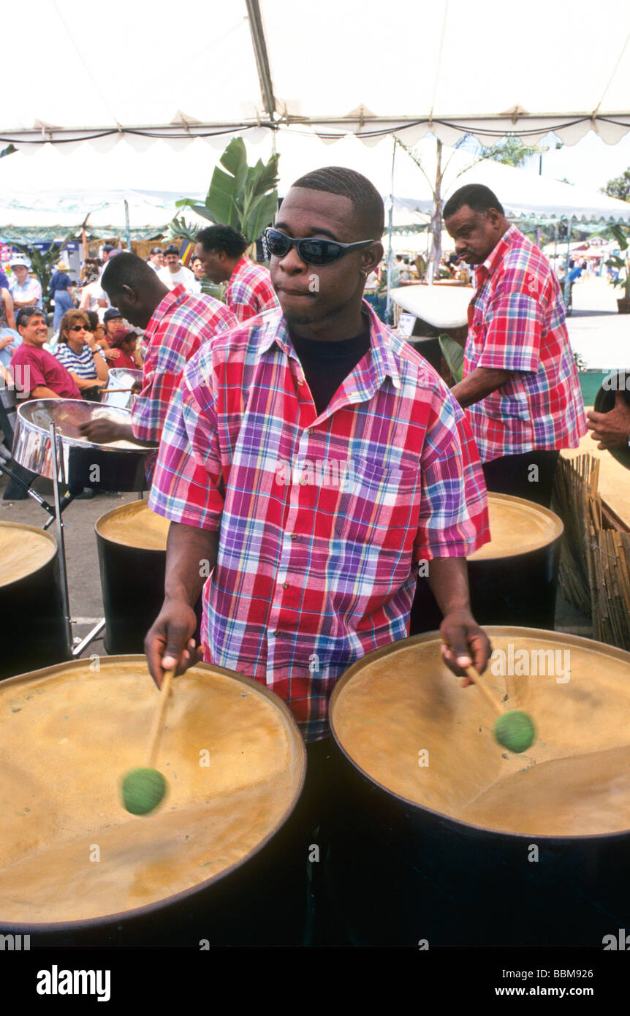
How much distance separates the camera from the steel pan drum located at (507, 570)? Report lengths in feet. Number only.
8.6

